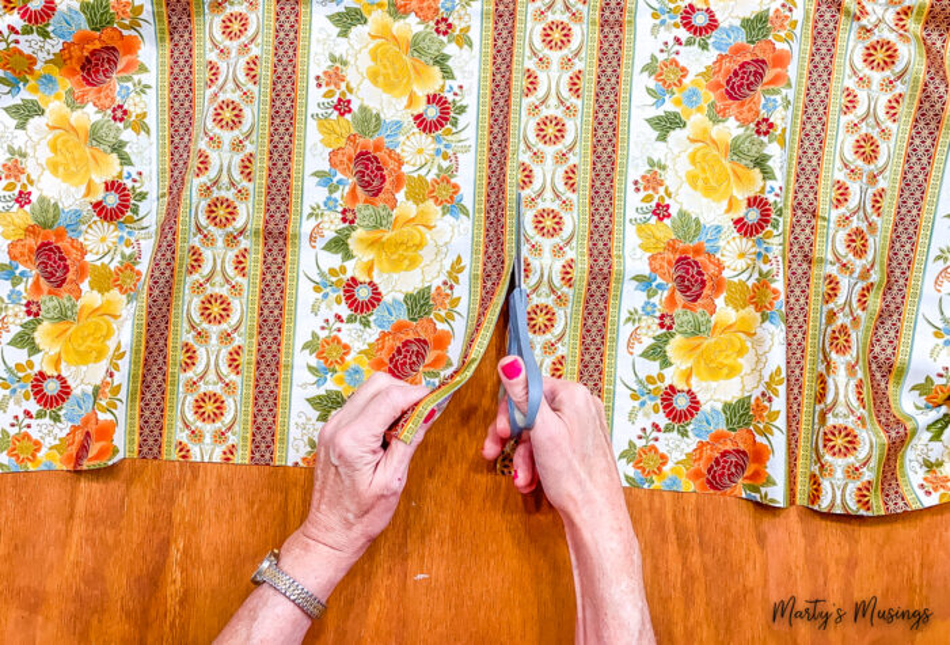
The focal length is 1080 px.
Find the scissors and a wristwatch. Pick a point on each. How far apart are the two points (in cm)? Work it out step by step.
Scissors: pixel (521, 341), depth ≈ 78.4 cm
Wristwatch: pixel (288, 585), depth ≈ 76.3 cm
Gap in the image plane ≈ 23.8 cm
Depth gap = 78.4 − 76.3 = 2.1 cm
Straight-line distance = √(gap in the image plane² + depth gap²) = √(23.8² + 2.1²) = 23.9 cm
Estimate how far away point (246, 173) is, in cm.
83.2
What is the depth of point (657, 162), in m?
0.828
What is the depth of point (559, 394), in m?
0.770
